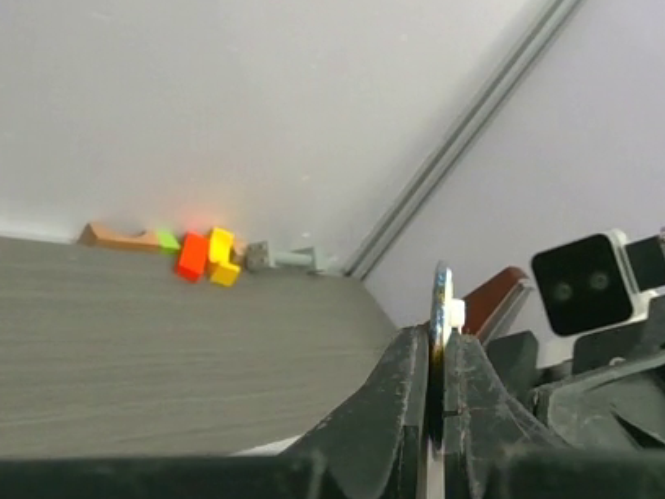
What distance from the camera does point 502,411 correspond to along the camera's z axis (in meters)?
0.10

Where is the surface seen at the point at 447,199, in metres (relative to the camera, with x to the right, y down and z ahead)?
(0.165, -0.071, 0.989)

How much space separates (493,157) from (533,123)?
2.86 inches

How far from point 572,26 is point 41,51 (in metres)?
0.63

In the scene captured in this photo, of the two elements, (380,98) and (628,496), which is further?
(380,98)

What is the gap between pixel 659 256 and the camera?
11.43 inches

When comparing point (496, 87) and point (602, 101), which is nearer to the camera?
point (602, 101)

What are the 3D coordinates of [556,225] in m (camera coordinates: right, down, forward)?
(0.288, -0.031, 0.871)

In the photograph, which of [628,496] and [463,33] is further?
[463,33]

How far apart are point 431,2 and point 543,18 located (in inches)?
7.90

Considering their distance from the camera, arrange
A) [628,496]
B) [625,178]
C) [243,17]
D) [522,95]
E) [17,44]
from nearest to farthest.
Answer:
[628,496], [17,44], [243,17], [625,178], [522,95]

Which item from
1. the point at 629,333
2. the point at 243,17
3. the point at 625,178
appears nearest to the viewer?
the point at 629,333

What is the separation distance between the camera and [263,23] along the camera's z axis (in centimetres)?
69.8

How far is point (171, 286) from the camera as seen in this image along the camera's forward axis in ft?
2.50

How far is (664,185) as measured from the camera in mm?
783

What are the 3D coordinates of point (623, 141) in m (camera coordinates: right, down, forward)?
(0.358, -0.134, 0.824)

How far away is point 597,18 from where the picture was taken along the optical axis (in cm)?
86.6

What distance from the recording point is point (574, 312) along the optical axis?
30.3 centimetres

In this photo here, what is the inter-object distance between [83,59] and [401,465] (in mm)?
615

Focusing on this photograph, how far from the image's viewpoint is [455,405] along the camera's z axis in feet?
0.32

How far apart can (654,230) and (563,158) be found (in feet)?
0.51

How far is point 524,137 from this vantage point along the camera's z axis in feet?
3.01

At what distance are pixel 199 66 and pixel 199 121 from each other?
6.4cm
